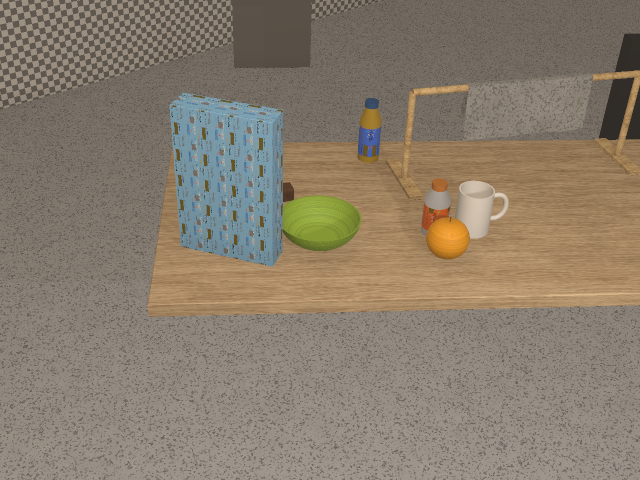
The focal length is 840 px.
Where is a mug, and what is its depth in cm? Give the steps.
Location: (478, 207)
Edges: (462, 222), (492, 187)
Size in pixels = sqrt((492 - 462)**2 + (222 - 187)**2) = 46 px
Actual size ~ 9.2 cm
Distance from the camera = focal length * actual size / size in pixels = 840 * 9.2 / 46 = 168.0 cm
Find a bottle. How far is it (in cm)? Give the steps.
Location: (435, 204)
Edges: (424, 205), (449, 209)
Size in pixels = sqrt((449 - 424)**2 + (209 - 205)**2) = 25 px
Actual size ~ 4.8 cm
Distance from the camera = focal length * actual size / size in pixels = 840 * 4.8 / 25 = 161.3 cm
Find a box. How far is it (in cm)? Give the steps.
Location: (229, 177)
Edges: (175, 180), (282, 180)
Size in pixels = 282 - 175 = 107 px
Actual size ~ 19.8 cm
Distance from the camera = focal length * actual size / size in pixels = 840 * 19.8 / 107 = 155.4 cm
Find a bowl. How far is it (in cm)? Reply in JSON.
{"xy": [320, 222], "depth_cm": 167.6}
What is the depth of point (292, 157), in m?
1.906
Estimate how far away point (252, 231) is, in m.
1.531
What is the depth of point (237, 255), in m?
1.574
